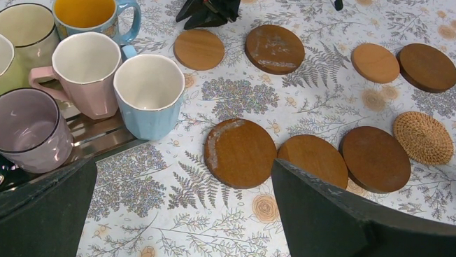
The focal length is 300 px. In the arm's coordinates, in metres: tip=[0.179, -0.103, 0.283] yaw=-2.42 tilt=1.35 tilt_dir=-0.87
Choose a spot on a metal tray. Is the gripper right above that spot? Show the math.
Metal tray: pixel (99, 140)
Going straight down, the gripper lands at: (166, 239)
Offset right in the picture ≈ -0.103 m
Offset up in the picture ≈ 0.134 m
Picture right, in the arm's axes = (cos(yaw), sin(yaw)) = (cos(-2.42), sin(-2.42)) = (-0.751, -0.661)
Picture up, in the arm's axes = (-sin(yaw), cos(yaw)) = (0.661, -0.751)
Move = offset right × picture right + offset up × picture up = -0.103 × (-0.751, -0.661) + 0.134 × (0.661, -0.751) = (0.166, -0.033) m
New position = tip + move = (0.179, -0.103) + (0.166, -0.033) = (0.345, -0.136) m
Distance to move = √(0.166² + (-0.033)²) = 0.169 m
Lined up (within 0.02 m)? 0.169 ≥ 0.02, so no
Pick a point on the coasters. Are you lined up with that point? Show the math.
Coasters: pixel (239, 153)
Going straight down, the gripper lands at: (166, 239)
Offset right in the picture ≈ 0.104 m
Offset up in the picture ≈ 0.121 m
Picture right, in the arm's axes = (cos(yaw), sin(yaw)) = (cos(-2.42), sin(-2.42)) = (-0.751, -0.661)
Picture up, in the arm's axes = (-sin(yaw), cos(yaw)) = (0.661, -0.751)
Move = offset right × picture right + offset up × picture up = 0.104 × (-0.751, -0.661) + 0.121 × (0.661, -0.751) = (0.002, -0.160) m
New position = tip + move = (0.179, -0.103) + (0.002, -0.160) = (0.181, -0.263) m
Distance to move = √(0.002² + (-0.160)²) = 0.160 m
Lined up (within 0.02 m)? 0.160 ≥ 0.02, so no
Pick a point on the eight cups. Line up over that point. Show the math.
Eight cups: pixel (85, 68)
Going straight down, the gripper lands at: (166, 239)
Offset right in the picture ≈ -0.121 m
Offset up in the picture ≈ 0.209 m
Picture right, in the arm's axes = (cos(yaw), sin(yaw)) = (cos(-2.42), sin(-2.42)) = (-0.751, -0.661)
Picture up, in the arm's axes = (-sin(yaw), cos(yaw)) = (0.661, -0.751)
Move = offset right × picture right + offset up × picture up = -0.121 × (-0.751, -0.661) + 0.209 × (0.661, -0.751) = (0.229, -0.077) m
New position = tip + move = (0.179, -0.103) + (0.229, -0.077) = (0.408, -0.180) m
Distance to move = √(0.229² + (-0.077)²) = 0.242 m
Lined up before moving (within 0.02 m)? 0.242 ≥ 0.02, so no
